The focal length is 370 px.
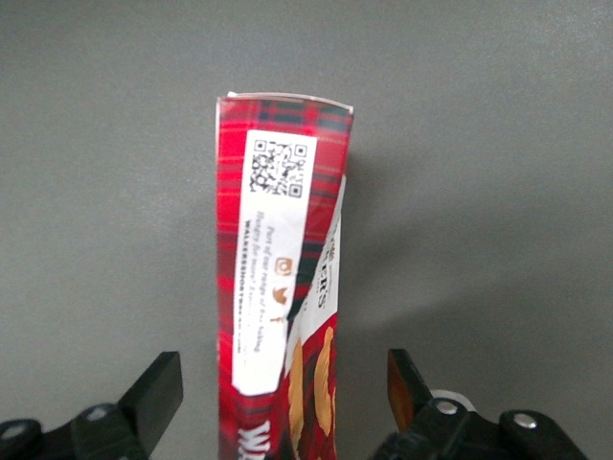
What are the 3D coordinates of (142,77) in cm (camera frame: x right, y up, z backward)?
(-9.2, 8.7, -20.4)

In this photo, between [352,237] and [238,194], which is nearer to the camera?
[238,194]

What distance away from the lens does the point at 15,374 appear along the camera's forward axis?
0.22 meters

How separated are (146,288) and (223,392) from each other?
0.413ft

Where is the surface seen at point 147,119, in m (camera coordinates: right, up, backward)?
(-0.090, 0.064, -0.206)

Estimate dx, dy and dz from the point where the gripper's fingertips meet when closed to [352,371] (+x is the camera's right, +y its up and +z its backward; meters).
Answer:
(0.037, -0.026, -0.050)

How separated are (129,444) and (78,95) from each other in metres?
0.20

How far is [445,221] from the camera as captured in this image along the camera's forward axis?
0.20 metres

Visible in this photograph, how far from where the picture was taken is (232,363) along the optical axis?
10.6 centimetres

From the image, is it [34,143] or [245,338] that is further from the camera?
[34,143]

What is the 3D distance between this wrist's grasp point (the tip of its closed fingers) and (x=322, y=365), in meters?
0.02

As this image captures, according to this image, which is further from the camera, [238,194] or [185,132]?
[185,132]

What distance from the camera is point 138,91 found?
205 millimetres

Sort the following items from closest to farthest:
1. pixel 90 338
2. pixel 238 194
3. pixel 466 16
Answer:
pixel 238 194
pixel 466 16
pixel 90 338

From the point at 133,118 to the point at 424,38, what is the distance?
0.16 meters

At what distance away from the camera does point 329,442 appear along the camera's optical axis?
0.18m

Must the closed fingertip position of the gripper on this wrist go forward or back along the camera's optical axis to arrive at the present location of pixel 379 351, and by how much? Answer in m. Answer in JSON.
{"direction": "forward", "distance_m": 0.049}

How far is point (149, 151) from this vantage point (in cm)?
20.7

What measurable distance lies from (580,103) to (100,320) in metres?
0.29

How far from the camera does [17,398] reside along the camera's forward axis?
0.22 metres

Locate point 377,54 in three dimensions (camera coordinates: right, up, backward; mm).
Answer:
(37, 97, -198)

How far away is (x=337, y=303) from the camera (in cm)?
20.9

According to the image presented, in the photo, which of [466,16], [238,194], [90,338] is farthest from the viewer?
[90,338]

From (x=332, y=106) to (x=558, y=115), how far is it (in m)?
0.16

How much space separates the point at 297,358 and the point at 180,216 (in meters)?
0.12

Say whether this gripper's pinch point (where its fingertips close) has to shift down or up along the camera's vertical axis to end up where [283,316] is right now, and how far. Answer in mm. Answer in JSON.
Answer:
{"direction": "up", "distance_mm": 30}

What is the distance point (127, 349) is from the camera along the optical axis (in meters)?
0.22
